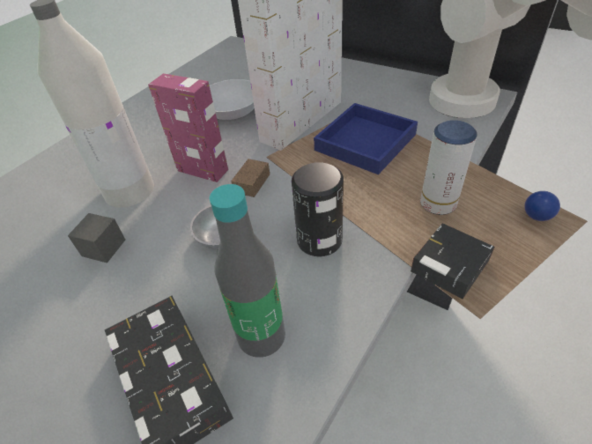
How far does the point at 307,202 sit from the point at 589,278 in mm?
1465

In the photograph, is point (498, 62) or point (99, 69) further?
point (498, 62)

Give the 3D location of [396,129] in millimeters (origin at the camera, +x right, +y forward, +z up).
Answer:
(187, 793, 174)

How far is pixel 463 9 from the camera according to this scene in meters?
0.697

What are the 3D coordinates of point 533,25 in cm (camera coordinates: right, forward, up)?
(44.3, 80.6, 36.9)

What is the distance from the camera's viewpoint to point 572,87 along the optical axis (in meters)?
2.427

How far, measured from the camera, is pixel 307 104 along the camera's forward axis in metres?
0.781

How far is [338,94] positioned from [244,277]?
0.579m

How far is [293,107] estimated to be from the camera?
752 millimetres

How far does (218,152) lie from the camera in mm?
705

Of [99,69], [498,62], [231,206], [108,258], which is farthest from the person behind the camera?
[498,62]

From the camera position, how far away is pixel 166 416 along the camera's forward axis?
414mm

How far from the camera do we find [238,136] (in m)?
0.820

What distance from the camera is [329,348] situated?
498mm

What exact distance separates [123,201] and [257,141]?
272mm

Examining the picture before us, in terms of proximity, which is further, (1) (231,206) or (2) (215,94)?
(2) (215,94)

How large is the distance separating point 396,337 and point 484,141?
850mm
